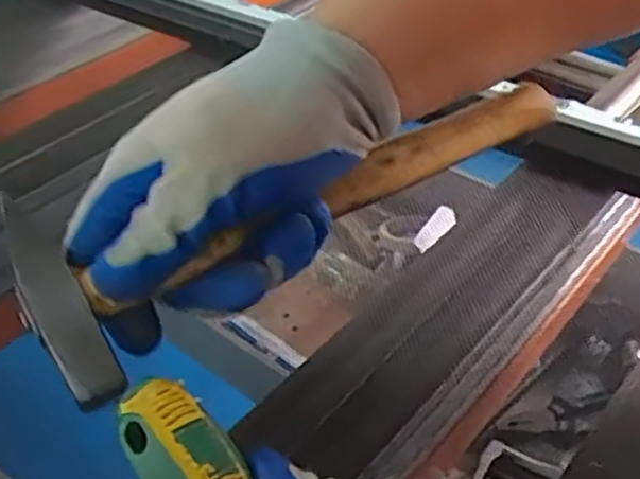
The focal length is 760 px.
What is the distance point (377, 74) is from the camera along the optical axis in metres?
0.291

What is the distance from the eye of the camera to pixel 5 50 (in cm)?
63.9

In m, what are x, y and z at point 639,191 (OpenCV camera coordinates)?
(0.195, -0.029, 0.459)

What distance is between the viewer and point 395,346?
0.378 meters

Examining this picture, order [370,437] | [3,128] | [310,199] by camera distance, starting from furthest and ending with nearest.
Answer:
[3,128], [370,437], [310,199]

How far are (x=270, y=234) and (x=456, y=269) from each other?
15.4cm

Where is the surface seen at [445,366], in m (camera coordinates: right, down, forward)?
(0.061, 0.062, 0.369)

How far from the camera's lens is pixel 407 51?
0.968 ft

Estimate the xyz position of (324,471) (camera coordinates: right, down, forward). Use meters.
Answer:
(0.002, 0.104, 0.340)

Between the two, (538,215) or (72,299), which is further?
(538,215)

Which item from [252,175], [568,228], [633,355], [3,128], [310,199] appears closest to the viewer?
[252,175]

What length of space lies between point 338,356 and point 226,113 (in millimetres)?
144

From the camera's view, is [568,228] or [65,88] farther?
[65,88]

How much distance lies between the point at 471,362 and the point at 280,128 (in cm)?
17.9

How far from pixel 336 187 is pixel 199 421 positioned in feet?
0.383

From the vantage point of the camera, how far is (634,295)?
89.9 centimetres

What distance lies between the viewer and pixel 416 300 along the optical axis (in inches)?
15.75

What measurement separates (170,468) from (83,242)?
0.096 m

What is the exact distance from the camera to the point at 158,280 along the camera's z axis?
286mm

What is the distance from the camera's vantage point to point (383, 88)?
0.975 feet

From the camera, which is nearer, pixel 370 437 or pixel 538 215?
pixel 370 437

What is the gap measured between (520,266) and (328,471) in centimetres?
16.3

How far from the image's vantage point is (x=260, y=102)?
10.81 inches
